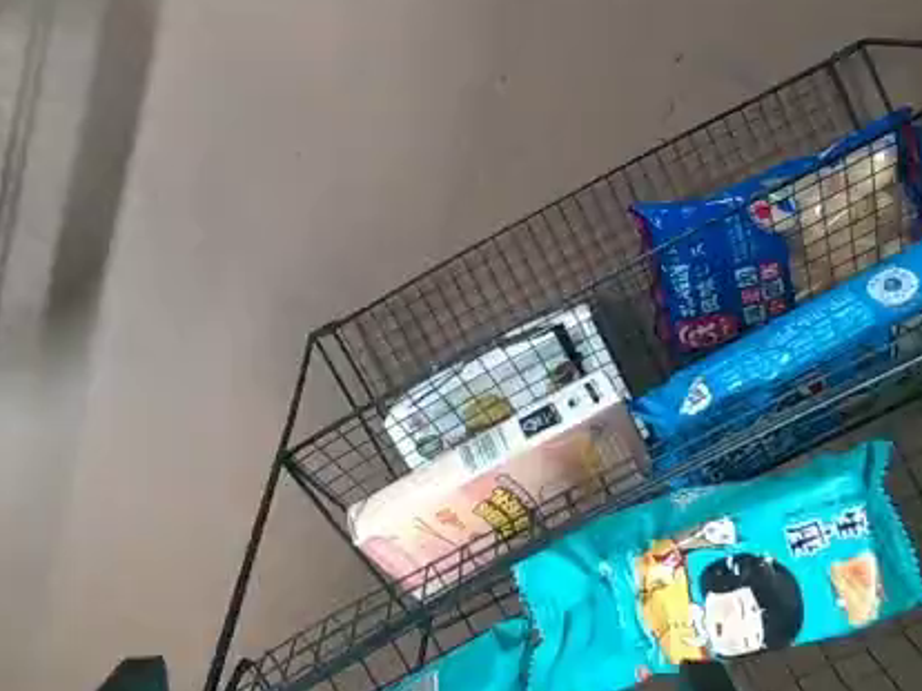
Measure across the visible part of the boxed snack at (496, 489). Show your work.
True span ≈ 15.2 cm
Edge pixels: (371, 559), (629, 416)
Span in pixels = √((629 - 371)² + (559 - 416)²) = 295 px
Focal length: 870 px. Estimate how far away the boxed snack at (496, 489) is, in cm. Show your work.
Distance from the camera = focal length · true span / span in pixels = 870 · 15.2 / 295 = 44.8 cm
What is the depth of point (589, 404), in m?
0.431
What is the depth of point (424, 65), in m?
0.602
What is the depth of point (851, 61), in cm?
58.5
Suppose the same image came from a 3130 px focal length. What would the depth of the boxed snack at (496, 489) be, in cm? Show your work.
Distance from the camera = focal length · true span / span in pixels = 3130 · 15.2 / 295 = 161.3 cm
